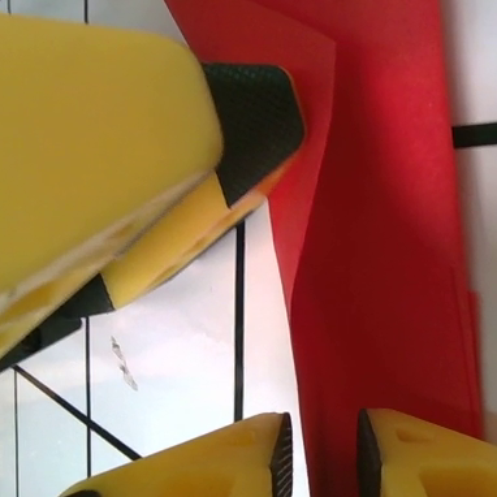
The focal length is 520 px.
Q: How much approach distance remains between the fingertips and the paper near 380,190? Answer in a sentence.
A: The gripper's remaining advance to be level with the paper near 380,190 is 0.023 m.
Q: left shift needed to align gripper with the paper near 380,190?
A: No
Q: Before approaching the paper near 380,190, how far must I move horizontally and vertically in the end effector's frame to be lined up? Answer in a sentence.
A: To center the paper near 380,190 on the tool axis, the gripper moves 0.010 m to the right and 0.039 m up.
